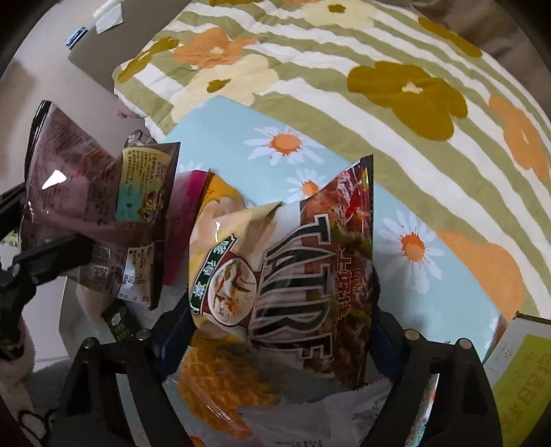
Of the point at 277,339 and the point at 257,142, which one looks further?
the point at 257,142

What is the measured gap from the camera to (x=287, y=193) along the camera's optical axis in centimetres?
15.7

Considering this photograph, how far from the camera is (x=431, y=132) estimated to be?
0.300 metres

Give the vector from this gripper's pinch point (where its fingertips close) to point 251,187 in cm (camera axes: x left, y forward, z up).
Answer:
(2.2, 3.7, 7.2)

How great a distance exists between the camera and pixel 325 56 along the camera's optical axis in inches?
15.07

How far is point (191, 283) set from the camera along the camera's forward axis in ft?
0.287

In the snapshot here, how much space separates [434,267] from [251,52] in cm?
65.6

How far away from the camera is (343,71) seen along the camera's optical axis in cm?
36.0

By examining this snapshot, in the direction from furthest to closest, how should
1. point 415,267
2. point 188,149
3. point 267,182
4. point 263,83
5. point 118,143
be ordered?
1. point 118,143
2. point 263,83
3. point 188,149
4. point 267,182
5. point 415,267

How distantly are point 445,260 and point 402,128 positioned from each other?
313 millimetres

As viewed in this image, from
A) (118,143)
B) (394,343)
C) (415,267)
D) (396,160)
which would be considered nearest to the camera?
(394,343)

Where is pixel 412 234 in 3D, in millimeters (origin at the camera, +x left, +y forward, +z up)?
(-98, 132, -1)

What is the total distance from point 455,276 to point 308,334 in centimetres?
13.2

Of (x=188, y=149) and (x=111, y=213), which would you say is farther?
(x=188, y=149)

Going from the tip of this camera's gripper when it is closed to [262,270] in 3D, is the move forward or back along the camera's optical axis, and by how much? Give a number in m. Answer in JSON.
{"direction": "back", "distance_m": 0.044}

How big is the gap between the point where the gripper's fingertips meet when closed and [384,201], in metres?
0.099

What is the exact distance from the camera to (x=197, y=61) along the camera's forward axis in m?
0.453

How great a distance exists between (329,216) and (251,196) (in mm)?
91

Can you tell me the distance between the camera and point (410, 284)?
0.124m

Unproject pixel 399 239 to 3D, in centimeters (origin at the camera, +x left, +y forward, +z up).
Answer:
(-8.7, 13.3, -0.5)

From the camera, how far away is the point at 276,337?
0.075 m

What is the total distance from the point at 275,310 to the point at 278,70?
54.1 cm

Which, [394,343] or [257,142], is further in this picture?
[257,142]

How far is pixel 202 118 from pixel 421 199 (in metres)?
0.342

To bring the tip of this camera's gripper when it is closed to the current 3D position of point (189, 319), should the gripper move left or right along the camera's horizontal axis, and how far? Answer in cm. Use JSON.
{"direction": "left", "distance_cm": 4.2}

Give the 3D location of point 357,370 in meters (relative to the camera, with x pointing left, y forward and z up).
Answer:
(-0.035, 0.073, -0.060)

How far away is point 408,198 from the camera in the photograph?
0.294 m
